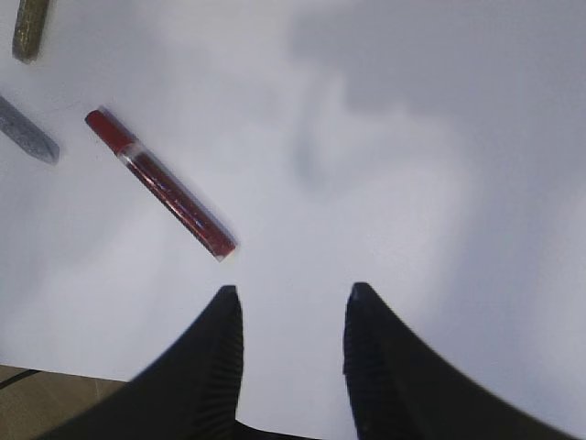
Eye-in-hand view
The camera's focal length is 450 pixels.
Since the red pen at x=160, y=182 won't move, the gold pen at x=30, y=28 must go to the right in the image to meet it.
The silver pen at x=28, y=133 sits, compared with the red pen at x=160, y=182, to the left in the photo.
The vertical direction in the picture that takes the gold pen at x=30, y=28 to the silver pen at x=28, y=133 is down.
In image terms, the vertical direction the gold pen at x=30, y=28 must move to reach the red pen at x=160, y=182 is down.
